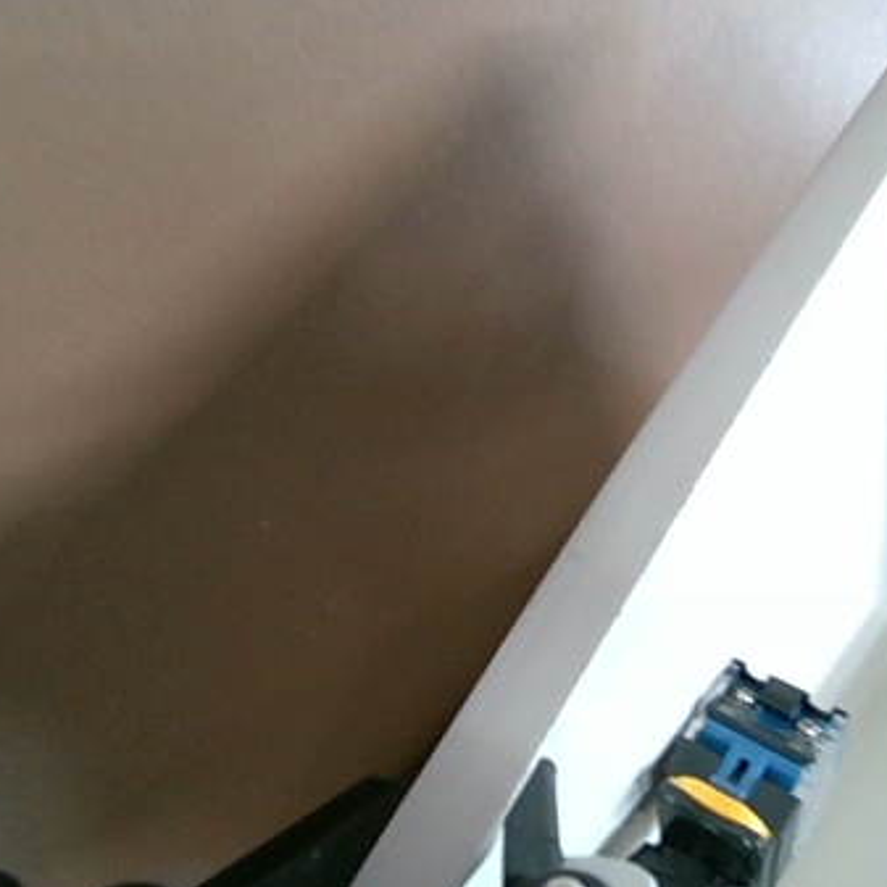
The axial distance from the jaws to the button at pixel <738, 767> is 7.5 cm.
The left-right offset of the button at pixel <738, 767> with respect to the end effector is 6.3 cm to the right.
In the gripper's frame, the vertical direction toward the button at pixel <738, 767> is down.
